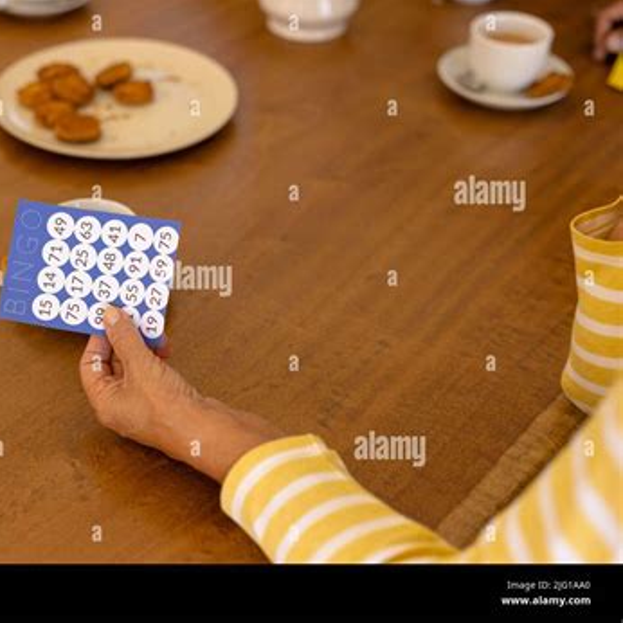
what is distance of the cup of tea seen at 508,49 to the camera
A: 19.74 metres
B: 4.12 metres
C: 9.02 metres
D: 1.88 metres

D

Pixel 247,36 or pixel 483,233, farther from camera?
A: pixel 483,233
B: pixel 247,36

B

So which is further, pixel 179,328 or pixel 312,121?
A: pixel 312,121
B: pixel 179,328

A

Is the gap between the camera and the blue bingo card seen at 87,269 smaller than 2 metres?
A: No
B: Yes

B

